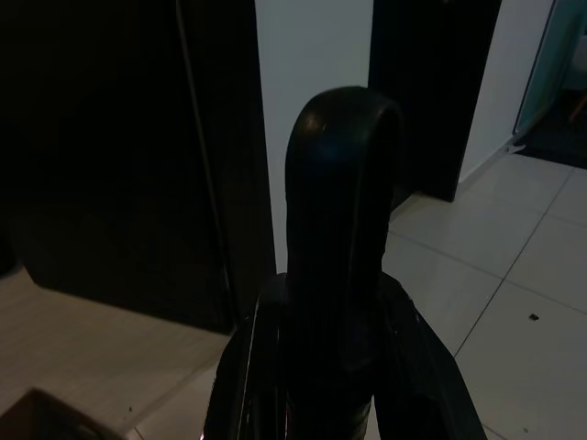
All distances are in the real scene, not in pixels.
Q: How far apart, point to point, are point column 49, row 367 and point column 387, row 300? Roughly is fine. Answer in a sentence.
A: A straight line from point column 49, row 367 to point column 387, row 300 would be 115cm long.
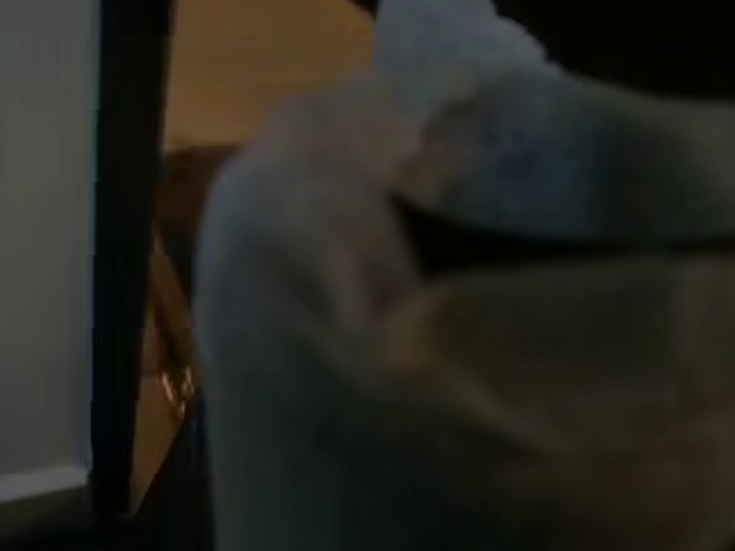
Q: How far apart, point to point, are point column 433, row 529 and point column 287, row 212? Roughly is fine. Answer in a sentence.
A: A straight line from point column 433, row 529 to point column 287, row 212 would be 3cm long.
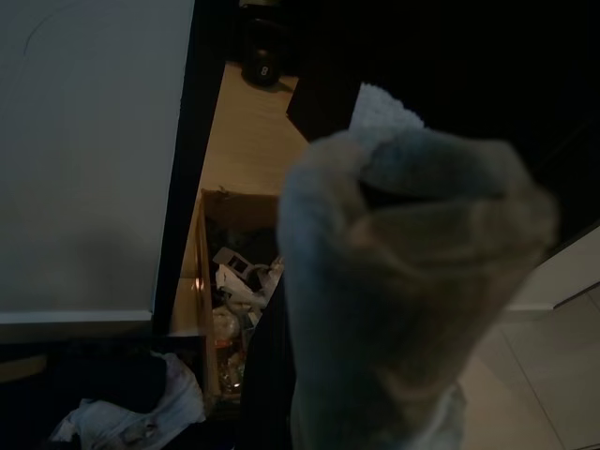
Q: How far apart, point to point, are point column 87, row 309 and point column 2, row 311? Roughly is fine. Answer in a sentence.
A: A straight line from point column 87, row 309 to point column 2, row 311 would be 12cm long.
